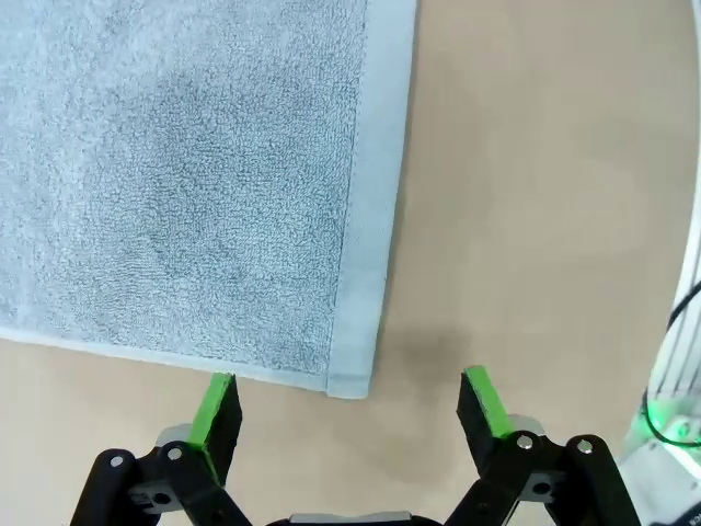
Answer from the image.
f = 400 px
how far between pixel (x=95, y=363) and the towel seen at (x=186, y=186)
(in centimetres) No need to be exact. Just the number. 11
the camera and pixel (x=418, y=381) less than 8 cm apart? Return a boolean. False
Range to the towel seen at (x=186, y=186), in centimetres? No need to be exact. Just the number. 15
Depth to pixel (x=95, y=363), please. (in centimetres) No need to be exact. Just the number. 17
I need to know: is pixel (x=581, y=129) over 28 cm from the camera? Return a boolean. False
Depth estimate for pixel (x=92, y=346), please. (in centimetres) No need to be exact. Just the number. 17
